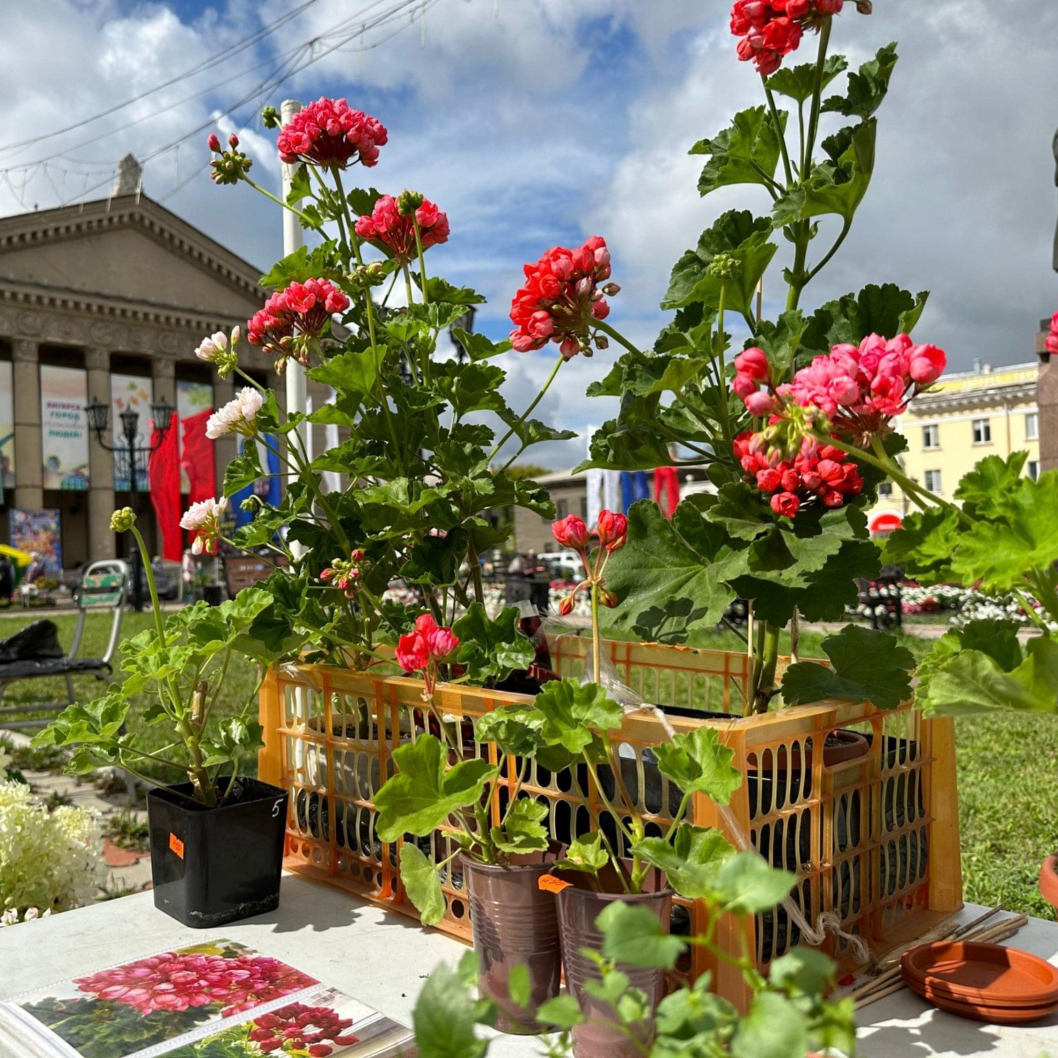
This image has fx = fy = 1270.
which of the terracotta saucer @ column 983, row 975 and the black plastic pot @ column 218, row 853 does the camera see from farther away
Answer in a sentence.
Comparing how far the terracotta saucer @ column 983, row 975 and the black plastic pot @ column 218, row 853 are from the camera, the farther is the black plastic pot.
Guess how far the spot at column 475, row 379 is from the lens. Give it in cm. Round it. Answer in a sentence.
The spot at column 475, row 379 has a depth from the camera of 122 cm.
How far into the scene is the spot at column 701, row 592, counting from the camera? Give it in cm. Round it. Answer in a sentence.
In camera coordinates, the spot at column 701, row 592 has a depth of 101 cm.
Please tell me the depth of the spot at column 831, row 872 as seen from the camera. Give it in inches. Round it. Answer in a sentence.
From where the picture was taken, the spot at column 831, row 872 is about 39 in away.
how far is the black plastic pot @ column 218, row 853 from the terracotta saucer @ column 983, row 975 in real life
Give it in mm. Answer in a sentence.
The segment joining the terracotta saucer @ column 983, row 975 and the black plastic pot @ column 218, row 853 has a length of 639 mm.
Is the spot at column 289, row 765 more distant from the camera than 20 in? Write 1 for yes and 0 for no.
1
